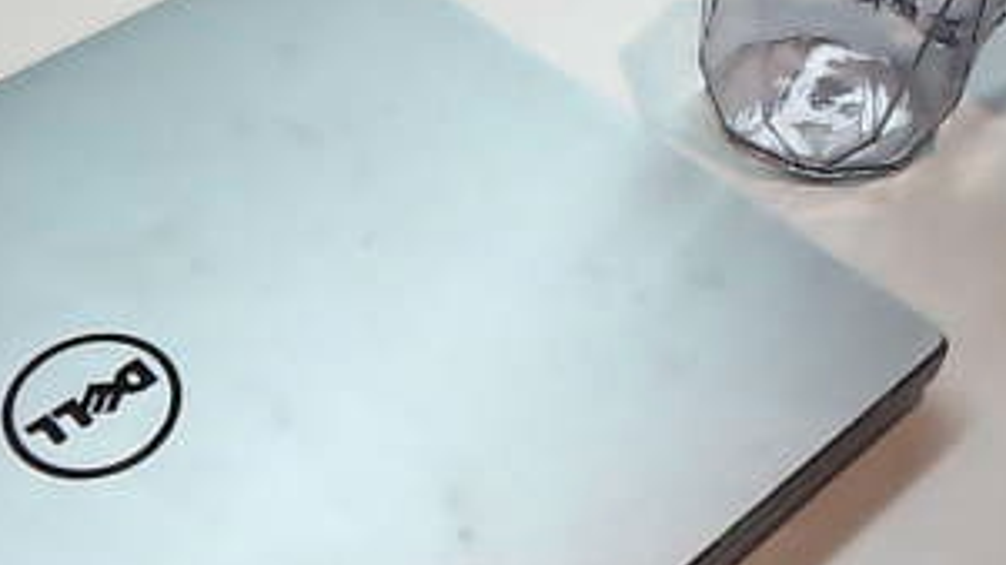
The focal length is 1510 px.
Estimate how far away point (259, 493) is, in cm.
32.2
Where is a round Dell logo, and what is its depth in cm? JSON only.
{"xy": [91, 406], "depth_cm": 34.0}
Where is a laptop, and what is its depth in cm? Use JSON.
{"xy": [292, 332], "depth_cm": 35.4}
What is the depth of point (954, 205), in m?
0.405
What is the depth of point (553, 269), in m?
0.366
